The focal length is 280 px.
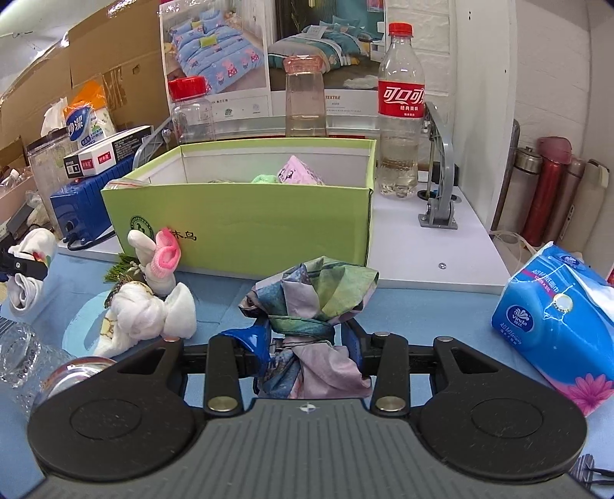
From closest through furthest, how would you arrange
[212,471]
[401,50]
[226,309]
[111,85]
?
[212,471]
[226,309]
[401,50]
[111,85]

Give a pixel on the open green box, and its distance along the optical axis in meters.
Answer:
[246, 219], 0.227 meters

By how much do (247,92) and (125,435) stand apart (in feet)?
1.711

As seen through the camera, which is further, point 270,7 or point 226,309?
point 270,7

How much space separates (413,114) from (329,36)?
218 mm

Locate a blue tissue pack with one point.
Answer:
[557,319]

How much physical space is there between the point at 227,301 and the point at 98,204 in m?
0.285

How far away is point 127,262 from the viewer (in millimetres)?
304

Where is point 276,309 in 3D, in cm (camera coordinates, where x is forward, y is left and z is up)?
(12.2, 1.4, -2.6)

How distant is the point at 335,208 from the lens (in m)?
0.202

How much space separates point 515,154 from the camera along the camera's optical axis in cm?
40.2

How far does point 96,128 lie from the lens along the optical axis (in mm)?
452

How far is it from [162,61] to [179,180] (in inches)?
11.56

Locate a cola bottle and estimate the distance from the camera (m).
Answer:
[401,123], 0.325 m

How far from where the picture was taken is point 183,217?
242 millimetres

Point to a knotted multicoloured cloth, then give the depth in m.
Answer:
[315, 292], 0.120 m

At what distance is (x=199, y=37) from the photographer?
0.386 metres

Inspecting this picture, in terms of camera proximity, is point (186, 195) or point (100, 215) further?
point (100, 215)

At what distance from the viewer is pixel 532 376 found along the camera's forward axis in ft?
0.529

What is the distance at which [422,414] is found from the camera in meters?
0.050

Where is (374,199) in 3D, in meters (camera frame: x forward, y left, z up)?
(0.385, -0.090, 0.070)
